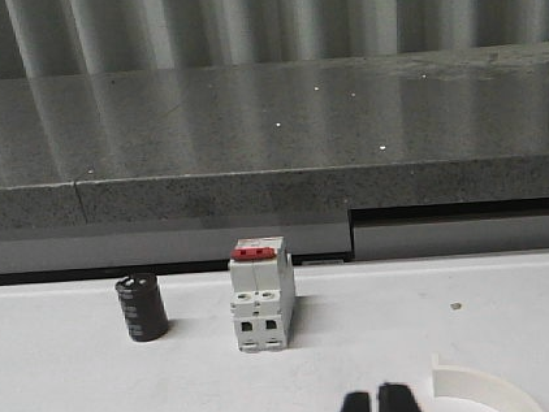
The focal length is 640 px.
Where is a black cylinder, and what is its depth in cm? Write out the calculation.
Location: (139, 298)
Opposite edges: (134, 275), (150, 339)
Size in pixels = sqrt((150 - 134)^2 + (339 - 275)^2) = 66 px
Real size: about 5.1 cm
Depth = focal length * real size / size in pixels = 640 * 5.1 / 66 = 49.5 cm
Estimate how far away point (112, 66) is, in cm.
108.9
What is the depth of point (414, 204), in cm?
54.7
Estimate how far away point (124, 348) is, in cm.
48.9
